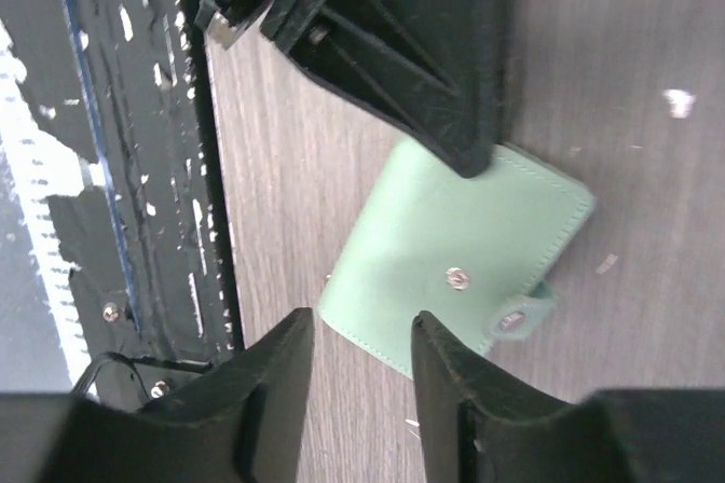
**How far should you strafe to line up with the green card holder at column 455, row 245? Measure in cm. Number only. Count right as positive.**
3.8

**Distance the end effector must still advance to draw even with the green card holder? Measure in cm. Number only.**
4.2

